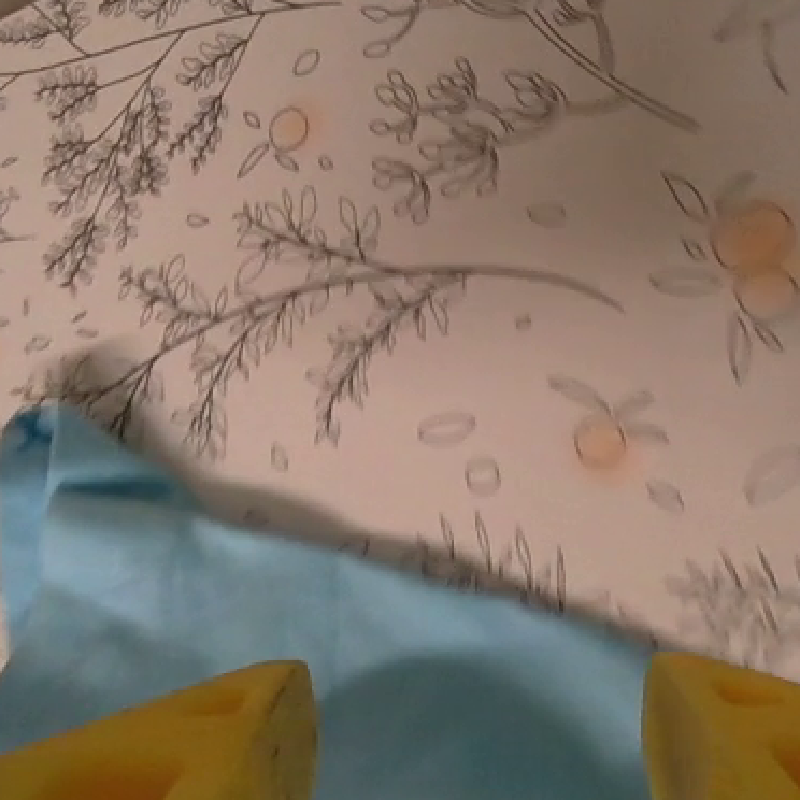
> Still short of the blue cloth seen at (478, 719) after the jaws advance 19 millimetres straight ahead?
yes
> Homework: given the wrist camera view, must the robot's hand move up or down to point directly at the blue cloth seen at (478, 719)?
down
